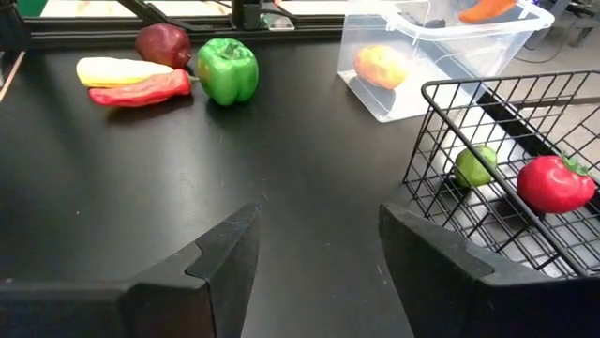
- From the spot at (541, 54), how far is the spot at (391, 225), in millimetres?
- The straight-line distance between the spot at (541, 54) and the spot at (391, 225) is 3451 millimetres.
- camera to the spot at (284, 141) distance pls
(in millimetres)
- The distance between the lens and the spot at (284, 141) is 407 millimetres.
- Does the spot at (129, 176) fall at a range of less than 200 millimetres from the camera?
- No
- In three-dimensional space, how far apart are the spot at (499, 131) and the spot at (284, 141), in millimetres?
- From the spot at (499, 131) to the spot at (284, 141) it is 342 millimetres.
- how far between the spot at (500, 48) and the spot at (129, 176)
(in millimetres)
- Between the spot at (500, 48) and the spot at (129, 176), the distance is 491 millimetres.
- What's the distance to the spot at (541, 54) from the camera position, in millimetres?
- The spot at (541, 54) sits 2657 millimetres from the camera.
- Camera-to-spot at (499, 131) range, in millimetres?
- From the lens, the spot at (499, 131) is about 480 millimetres away.
